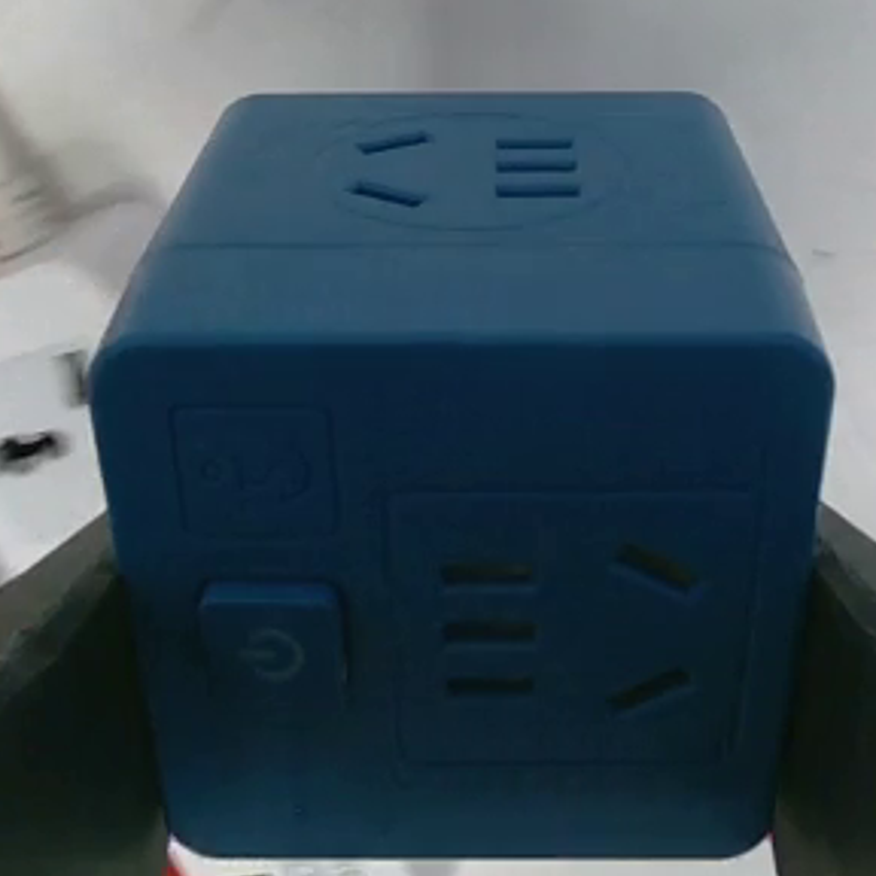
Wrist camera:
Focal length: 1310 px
Could a parallel gripper set to 3.5 centimetres close around the blue cube socket at (460, 375)?
no
How far back from the lens is the blue cube socket at (460, 375)? Tell me briefly.
The estimated depth of the blue cube socket at (460, 375) from the camera is 9.8 centimetres.
